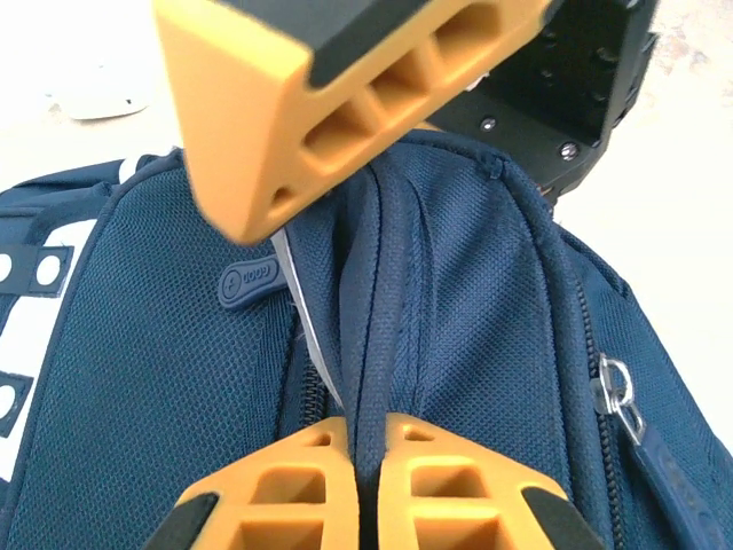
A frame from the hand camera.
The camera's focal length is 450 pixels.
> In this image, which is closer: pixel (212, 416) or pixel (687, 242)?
Pixel (212, 416)
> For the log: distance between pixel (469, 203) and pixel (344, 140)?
6.3 centimetres
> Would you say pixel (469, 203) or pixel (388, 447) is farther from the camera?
Pixel (469, 203)
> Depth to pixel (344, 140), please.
6.6 centimetres
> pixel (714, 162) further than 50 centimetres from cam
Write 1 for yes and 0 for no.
0
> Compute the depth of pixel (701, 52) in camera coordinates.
36.7 centimetres
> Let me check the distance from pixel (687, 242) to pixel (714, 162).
7.7 centimetres
